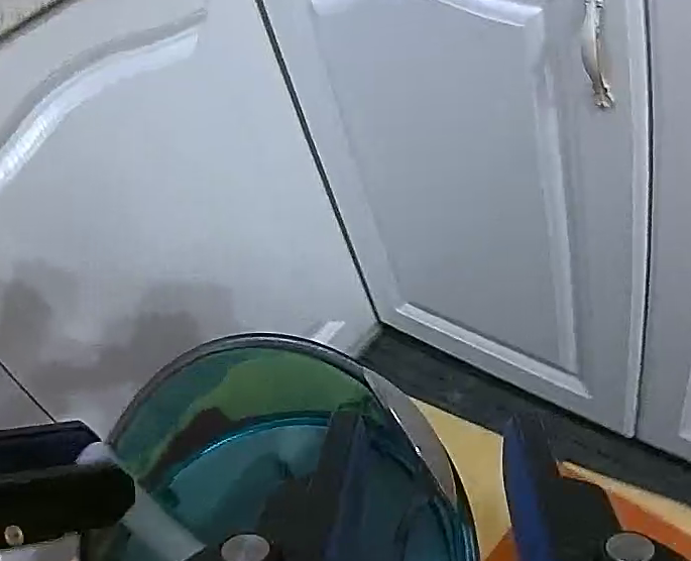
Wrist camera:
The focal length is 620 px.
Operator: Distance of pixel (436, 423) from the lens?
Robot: Pixel (436, 423) lies at roughly 31.5 cm from the camera.
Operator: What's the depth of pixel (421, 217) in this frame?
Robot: Pixel (421, 217) is at a depth of 74.4 cm.
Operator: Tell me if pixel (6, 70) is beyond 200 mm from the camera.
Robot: yes
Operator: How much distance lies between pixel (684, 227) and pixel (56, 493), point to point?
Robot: Measured point to point, pixel (684, 227) and pixel (56, 493) are 49.6 cm apart.
